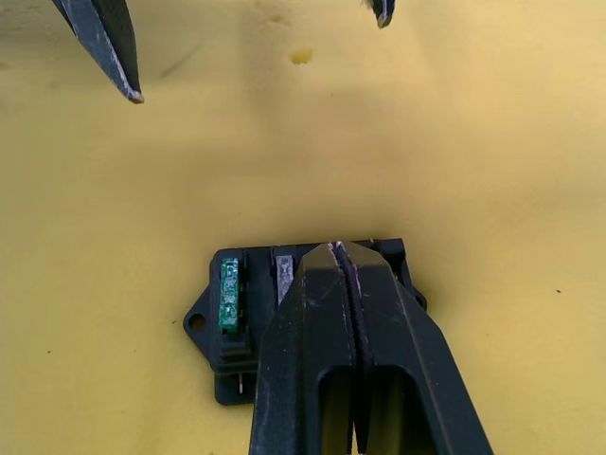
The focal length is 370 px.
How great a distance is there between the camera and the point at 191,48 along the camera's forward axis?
167 mm

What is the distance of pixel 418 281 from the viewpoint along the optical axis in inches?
4.63

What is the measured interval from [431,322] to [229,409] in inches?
2.55

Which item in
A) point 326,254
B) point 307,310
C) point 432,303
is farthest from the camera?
point 432,303

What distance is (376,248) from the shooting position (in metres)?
0.119

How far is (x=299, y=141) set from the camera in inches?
5.68

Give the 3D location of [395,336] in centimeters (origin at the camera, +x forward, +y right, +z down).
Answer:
(6.2, 1.5, 1.8)

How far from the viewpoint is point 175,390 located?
102mm

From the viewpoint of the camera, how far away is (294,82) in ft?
0.523

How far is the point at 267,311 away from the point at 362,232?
42mm

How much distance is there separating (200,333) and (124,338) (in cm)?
2.3

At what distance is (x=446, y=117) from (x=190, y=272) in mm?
117

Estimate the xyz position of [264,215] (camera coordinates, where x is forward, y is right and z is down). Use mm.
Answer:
(129, -13, -4)

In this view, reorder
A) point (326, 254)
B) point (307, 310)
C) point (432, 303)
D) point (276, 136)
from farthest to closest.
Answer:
point (276, 136)
point (432, 303)
point (326, 254)
point (307, 310)

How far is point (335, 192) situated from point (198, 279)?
0.182 ft

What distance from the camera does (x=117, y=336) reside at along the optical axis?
0.354 ft

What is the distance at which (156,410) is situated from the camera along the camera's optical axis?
99 millimetres

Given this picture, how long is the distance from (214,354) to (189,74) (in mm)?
120

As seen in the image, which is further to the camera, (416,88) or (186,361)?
(416,88)

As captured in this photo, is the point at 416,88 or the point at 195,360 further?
the point at 416,88

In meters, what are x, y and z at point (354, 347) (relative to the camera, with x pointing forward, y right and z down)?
(0.061, 0.009, 0.020)

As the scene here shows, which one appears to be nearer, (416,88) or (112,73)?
(112,73)

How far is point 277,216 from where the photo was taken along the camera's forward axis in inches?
5.09
